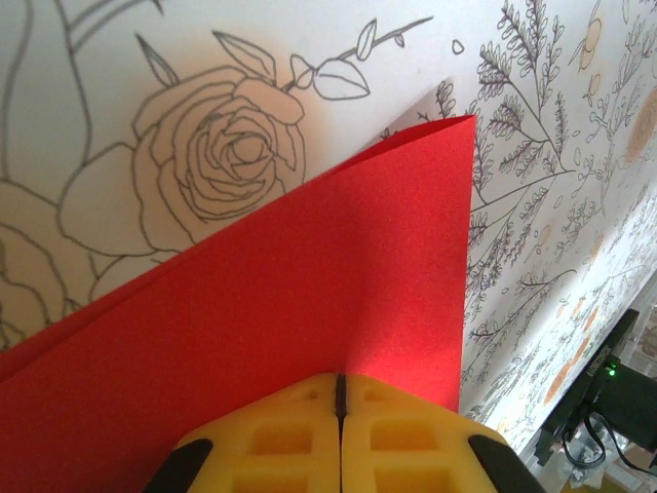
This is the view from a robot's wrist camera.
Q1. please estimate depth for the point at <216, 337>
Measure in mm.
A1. That's 64 mm.

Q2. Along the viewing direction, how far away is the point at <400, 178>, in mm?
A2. Maybe 79 mm.

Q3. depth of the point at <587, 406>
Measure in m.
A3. Roughly 0.390 m.

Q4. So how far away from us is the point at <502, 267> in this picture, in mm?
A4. I'd say 138 mm.

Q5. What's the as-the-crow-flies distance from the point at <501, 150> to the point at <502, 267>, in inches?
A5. Straight line: 1.9 in.

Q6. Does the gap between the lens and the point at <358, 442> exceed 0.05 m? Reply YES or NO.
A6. YES.

